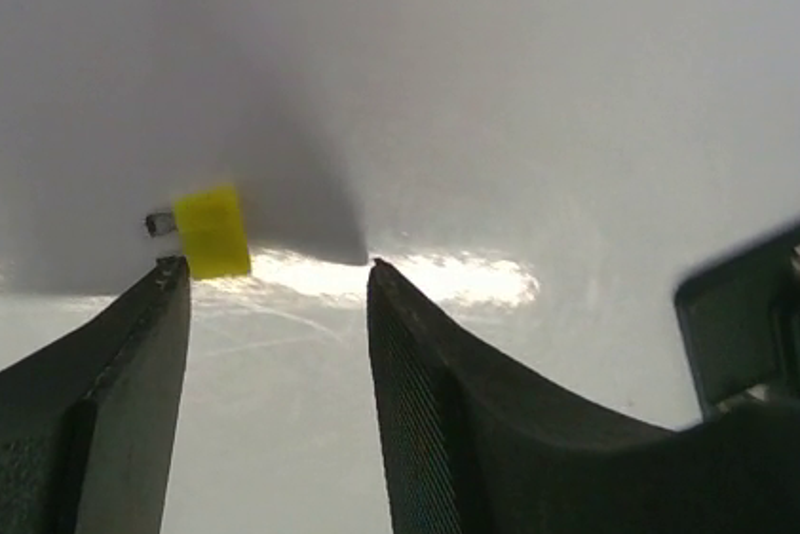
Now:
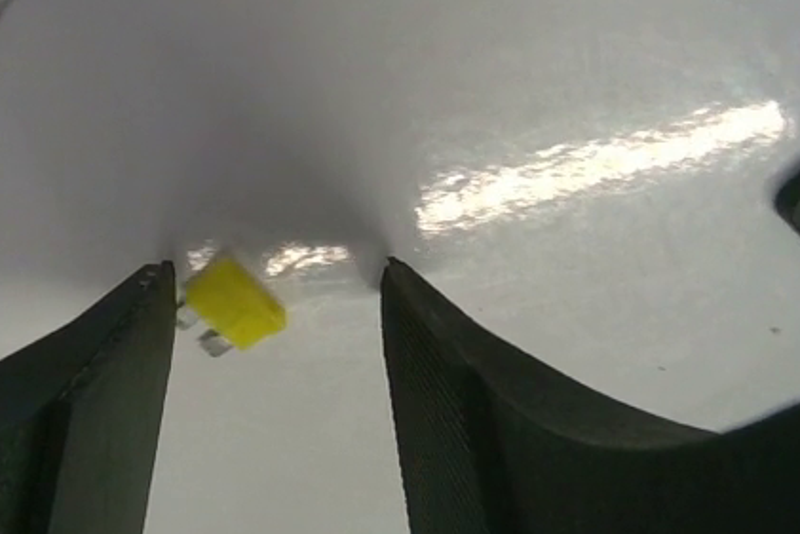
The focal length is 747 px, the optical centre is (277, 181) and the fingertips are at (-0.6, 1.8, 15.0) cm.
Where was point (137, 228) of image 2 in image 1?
[140, 149]
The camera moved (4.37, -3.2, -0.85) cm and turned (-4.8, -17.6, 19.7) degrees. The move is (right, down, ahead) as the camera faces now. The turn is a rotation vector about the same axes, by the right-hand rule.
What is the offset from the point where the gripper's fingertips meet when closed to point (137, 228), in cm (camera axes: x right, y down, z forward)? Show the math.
Match in image 1: (140, 149)
Lens distortion: small
Corrected for the turn = (140, 149) rotated by (4.8, 17.6, -19.7) degrees = (353, 96)
Parallax in x = 353 − 137 = 216 px
Pixels from centre = 353 − 277 = 76 px
Depth = (focal length × move right − pixels from centre × move ahead) / parallax = (747 × 4.37 − 76 × (-0.85)) / 216 = (3264.39 − (-64.6)) / 216 = 3328.99 / 216 = 15.4 cm
Right of the camera = (x − centre x) × depth / focal length = (137 − 277) × 15.4 / 747 = -2.9 cm
Down from the camera = (y − centre y) × depth / focal length = (228 − 181) × 15.4 / 747 = 1.0 cm
From the fingertips = (right, down, depth) − fingertips = (-2.9, 1.0, 15.4) − (-0.6, 1.8, 15.0) = (-2.3, -0.8, 0.4) cm
If I closed now, would that point be between the fingertips? maybe
